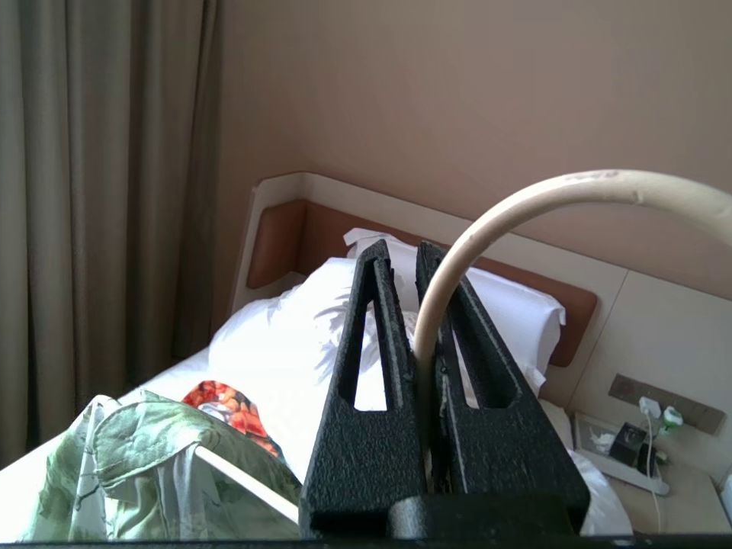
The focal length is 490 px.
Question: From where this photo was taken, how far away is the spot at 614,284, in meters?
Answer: 1.58 metres from the camera.

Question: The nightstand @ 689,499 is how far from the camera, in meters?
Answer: I'd say 1.56 metres.

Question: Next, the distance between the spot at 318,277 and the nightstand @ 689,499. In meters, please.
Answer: Roughly 1.41 metres in a straight line.

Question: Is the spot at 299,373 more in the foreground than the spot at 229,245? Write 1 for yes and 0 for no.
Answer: 1

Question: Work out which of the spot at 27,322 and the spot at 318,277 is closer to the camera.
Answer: Should be the spot at 318,277.

